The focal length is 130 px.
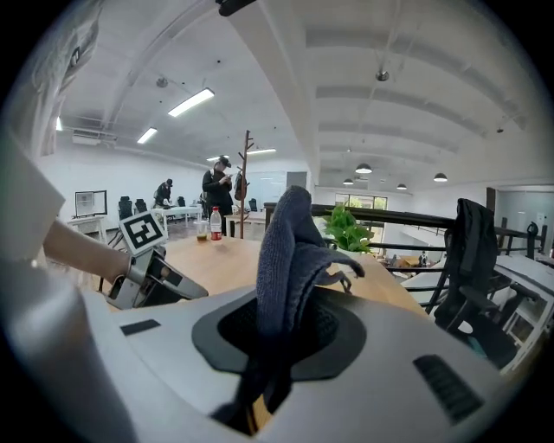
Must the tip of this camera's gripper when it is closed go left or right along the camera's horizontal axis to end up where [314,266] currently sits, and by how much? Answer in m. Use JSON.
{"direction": "right", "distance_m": 0.030}

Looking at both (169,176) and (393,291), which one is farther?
(169,176)

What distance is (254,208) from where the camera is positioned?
592.8 cm

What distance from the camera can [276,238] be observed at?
0.251 ft

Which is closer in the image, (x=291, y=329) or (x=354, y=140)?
(x=291, y=329)

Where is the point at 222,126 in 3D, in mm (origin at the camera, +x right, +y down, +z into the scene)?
(-1947, -3143, 3621)

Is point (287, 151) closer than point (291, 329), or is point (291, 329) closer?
point (291, 329)

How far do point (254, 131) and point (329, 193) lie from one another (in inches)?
186.56

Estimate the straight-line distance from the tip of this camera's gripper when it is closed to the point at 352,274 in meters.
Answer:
0.50

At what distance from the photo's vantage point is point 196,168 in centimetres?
546.6

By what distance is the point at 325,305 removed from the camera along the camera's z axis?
0.07 meters

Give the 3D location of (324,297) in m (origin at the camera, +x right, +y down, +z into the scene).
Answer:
(0.029, 0.050, 0.076)

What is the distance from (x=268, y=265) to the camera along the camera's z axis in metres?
0.07

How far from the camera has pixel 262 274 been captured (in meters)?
0.07

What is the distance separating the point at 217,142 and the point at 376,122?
5.62 metres

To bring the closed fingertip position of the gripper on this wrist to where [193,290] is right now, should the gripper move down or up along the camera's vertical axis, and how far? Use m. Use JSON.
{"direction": "down", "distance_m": 0.068}

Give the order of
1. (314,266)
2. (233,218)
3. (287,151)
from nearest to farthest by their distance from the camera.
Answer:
(314,266) → (233,218) → (287,151)

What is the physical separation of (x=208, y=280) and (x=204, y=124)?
4957 mm

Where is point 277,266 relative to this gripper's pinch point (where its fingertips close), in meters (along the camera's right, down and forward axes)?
(0.005, -0.026, -0.034)

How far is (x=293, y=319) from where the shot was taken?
0.07 meters

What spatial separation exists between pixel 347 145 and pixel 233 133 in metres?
4.27

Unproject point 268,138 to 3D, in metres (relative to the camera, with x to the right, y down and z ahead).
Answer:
(-0.437, -3.116, 4.507)

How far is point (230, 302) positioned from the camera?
6.8 centimetres

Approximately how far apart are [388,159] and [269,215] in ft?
21.07

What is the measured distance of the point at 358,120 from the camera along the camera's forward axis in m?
2.89

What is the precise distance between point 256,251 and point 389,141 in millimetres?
5537

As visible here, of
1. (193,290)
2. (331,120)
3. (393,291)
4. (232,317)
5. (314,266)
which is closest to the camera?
(232,317)
